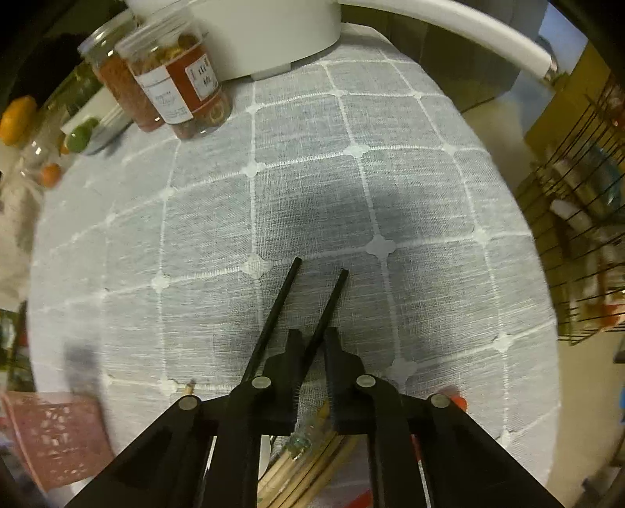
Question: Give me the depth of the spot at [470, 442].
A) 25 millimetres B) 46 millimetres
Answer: B) 46 millimetres

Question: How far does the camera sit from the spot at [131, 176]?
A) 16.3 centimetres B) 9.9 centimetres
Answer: A) 16.3 centimetres

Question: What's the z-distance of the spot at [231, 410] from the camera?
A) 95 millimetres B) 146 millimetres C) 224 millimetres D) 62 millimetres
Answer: D) 62 millimetres

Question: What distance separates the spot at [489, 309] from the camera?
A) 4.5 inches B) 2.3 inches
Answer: A) 4.5 inches

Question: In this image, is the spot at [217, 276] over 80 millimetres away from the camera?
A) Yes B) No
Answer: A) Yes

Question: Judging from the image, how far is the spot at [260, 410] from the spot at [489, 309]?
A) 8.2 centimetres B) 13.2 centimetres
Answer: B) 13.2 centimetres

